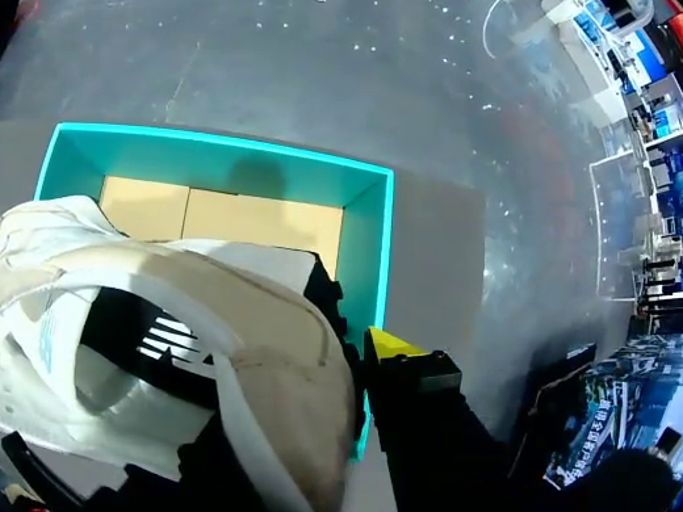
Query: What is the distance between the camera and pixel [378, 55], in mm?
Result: About 429 millimeters
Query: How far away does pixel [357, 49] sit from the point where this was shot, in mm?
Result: About 416 millimeters
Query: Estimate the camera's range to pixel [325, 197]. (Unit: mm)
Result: About 333 millimeters
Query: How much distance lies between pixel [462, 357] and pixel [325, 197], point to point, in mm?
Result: About 368 millimeters
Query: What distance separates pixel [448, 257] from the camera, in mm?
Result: About 442 millimeters
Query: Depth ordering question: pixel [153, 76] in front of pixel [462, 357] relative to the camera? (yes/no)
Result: Yes
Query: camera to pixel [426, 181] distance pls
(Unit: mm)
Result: About 437 millimeters
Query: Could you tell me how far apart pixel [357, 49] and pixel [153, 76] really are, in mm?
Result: About 373 millimeters
